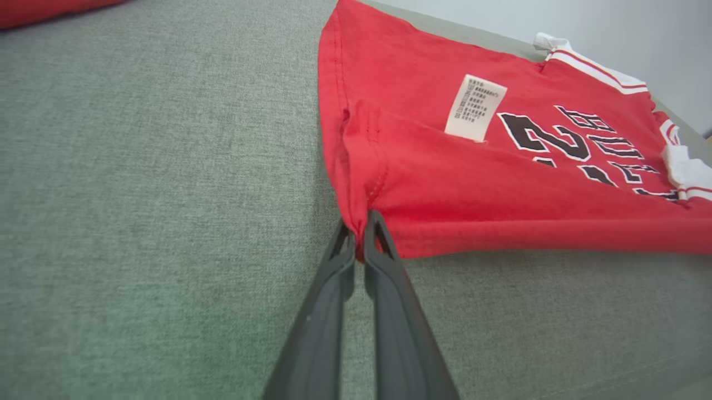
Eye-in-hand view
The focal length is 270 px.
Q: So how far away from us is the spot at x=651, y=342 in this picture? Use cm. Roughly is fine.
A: It's about 15 cm away.
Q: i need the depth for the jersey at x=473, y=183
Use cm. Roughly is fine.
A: Somewhere near 14 cm.
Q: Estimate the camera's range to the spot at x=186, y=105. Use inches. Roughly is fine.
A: Maybe 6 in.
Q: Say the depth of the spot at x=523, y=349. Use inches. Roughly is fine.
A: Close to 5 in.
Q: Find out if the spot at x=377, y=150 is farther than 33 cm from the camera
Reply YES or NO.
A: NO.
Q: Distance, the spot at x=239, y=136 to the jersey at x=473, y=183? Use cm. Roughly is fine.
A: About 12 cm.
